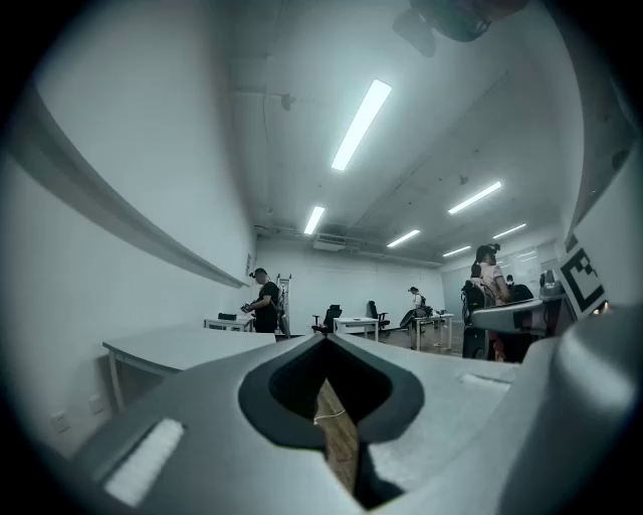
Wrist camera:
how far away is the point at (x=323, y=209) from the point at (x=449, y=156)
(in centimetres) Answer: 260 centimetres
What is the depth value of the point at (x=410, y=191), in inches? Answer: 117 inches
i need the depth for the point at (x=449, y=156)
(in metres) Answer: 1.96 metres
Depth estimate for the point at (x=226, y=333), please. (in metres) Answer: 1.18 metres
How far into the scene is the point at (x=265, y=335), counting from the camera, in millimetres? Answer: 1322 millimetres
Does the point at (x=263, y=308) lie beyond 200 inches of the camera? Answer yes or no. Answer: no
